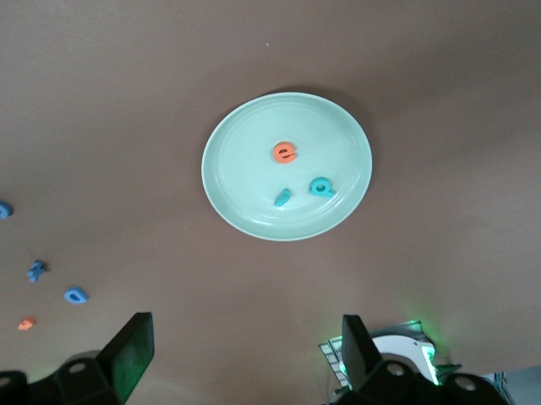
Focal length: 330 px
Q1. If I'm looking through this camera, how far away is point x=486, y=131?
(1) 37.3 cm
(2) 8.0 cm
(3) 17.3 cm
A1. (1)

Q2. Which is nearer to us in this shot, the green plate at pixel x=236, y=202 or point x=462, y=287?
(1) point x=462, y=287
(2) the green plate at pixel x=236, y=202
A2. (2)

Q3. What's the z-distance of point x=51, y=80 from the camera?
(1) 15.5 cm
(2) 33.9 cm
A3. (2)

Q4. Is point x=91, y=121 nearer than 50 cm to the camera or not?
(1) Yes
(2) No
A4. (1)

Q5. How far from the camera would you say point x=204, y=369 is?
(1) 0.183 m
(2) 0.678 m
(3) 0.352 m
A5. (2)

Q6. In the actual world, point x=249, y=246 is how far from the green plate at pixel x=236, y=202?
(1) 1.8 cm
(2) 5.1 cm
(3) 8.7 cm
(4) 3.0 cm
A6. (3)

